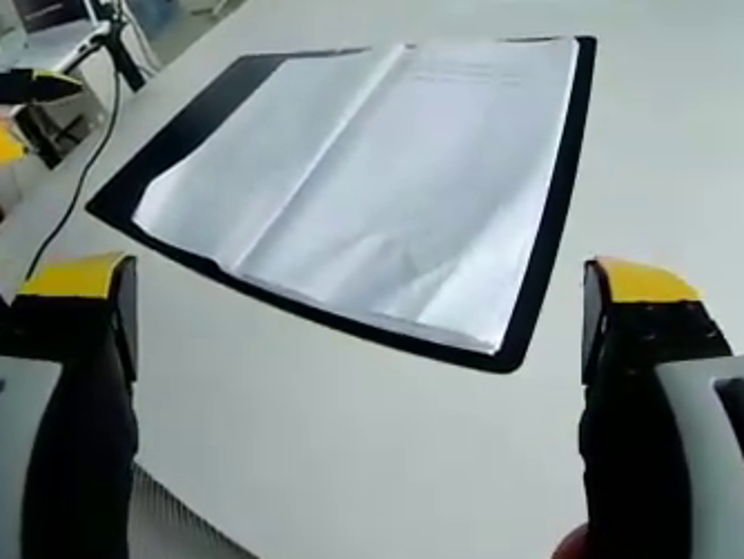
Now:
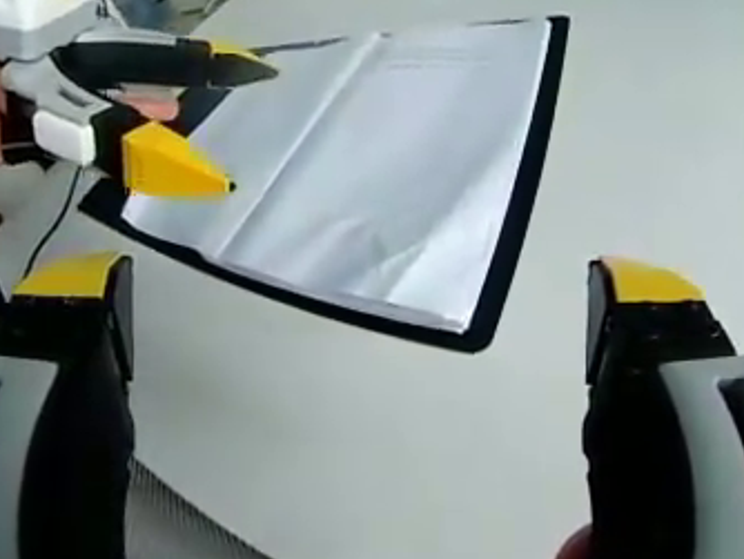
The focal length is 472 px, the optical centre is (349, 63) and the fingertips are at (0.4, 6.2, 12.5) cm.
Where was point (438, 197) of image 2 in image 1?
[469, 215]
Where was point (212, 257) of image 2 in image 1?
[230, 268]
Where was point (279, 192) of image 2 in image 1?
[302, 204]
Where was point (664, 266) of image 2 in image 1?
[662, 267]
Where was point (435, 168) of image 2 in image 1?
[465, 185]
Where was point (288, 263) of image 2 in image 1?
[313, 278]
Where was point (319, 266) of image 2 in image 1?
[347, 282]
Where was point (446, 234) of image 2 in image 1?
[478, 254]
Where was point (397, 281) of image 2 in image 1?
[429, 301]
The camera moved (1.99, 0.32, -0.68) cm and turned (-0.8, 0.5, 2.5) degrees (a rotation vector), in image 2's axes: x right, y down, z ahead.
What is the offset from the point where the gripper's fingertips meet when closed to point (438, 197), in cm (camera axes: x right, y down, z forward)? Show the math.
Match in image 1: (469, 215)
Lens distortion: too large to triangulate
Depth ≈ 28.6 cm
Right of the camera ≈ 5.6 cm
Down from the camera ≈ 8.4 cm
Offset = (right, down, depth) - fingertips = (5.6, 8.4, 28.6) - (0.4, 6.2, 12.5) = (5.2, 2.2, 16.1) cm
Between the fingers? no
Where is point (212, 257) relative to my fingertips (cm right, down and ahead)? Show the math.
Match in image 1: (230, 268)
Lens distortion: too large to triangulate
Depth ≈ 31.9 cm
Right of the camera ≈ -10.2 cm
Down from the camera ≈ 14.4 cm
Offset = (right, down, depth) - fingertips = (-10.2, 14.4, 31.9) - (0.4, 6.2, 12.5) = (-10.6, 8.2, 19.4) cm
Between the fingers? no
